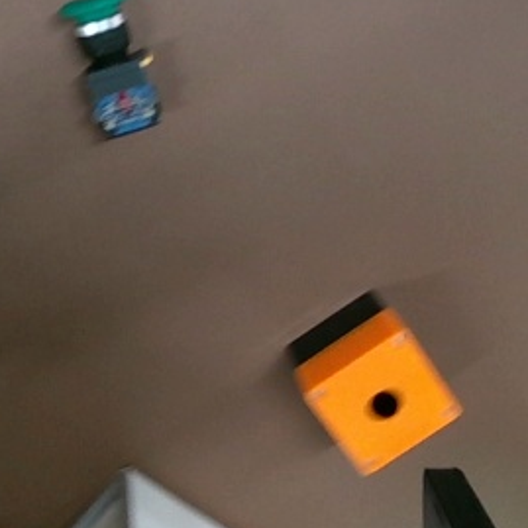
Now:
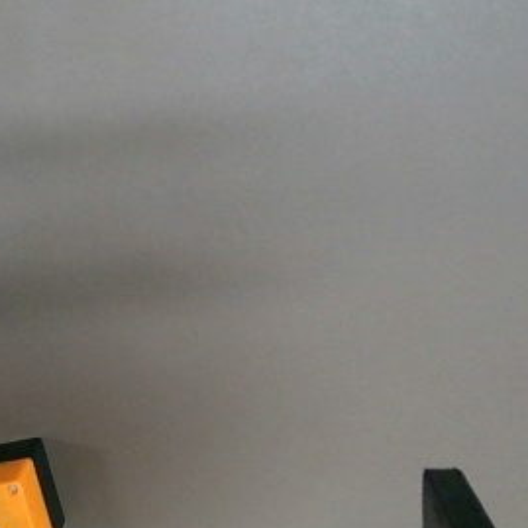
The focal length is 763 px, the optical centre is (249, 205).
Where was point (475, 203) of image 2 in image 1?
out of view
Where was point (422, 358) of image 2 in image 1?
out of view
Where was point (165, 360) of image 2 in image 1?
[475, 149]
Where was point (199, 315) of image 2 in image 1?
[495, 83]
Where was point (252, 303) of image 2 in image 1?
out of view
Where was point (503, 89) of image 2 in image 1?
out of view
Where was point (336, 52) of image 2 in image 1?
out of view
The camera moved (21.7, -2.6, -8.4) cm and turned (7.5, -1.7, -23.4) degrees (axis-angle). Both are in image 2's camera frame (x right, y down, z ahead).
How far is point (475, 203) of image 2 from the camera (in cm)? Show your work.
In image 1: out of view, so can't triangulate
Depth by eye ≈ 55.7 cm
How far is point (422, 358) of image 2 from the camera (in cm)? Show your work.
In image 1: out of view, so can't triangulate
Depth by eye ≈ 58.1 cm
